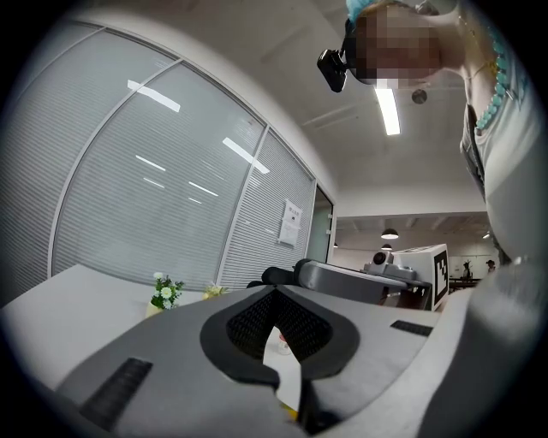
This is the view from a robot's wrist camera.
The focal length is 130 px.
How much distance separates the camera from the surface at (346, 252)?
Roughly 4.73 m from the viewpoint.
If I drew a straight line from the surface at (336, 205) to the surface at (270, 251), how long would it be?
It comes to 2.03 m.
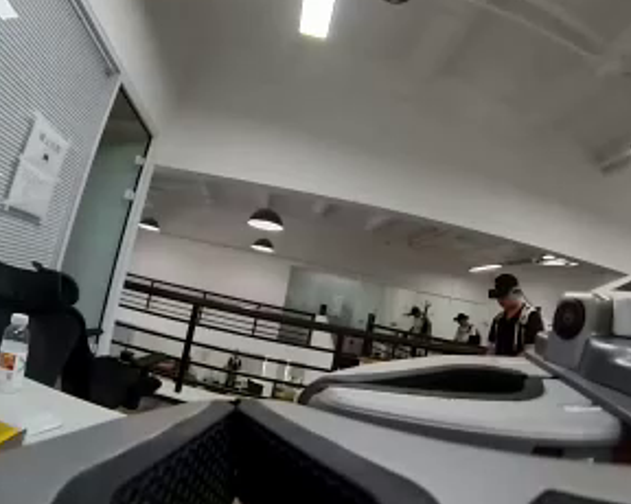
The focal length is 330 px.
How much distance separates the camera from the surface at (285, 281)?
Roughly 4.63 m from the viewpoint.
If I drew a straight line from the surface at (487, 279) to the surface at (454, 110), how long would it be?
It comes to 2.86 m.
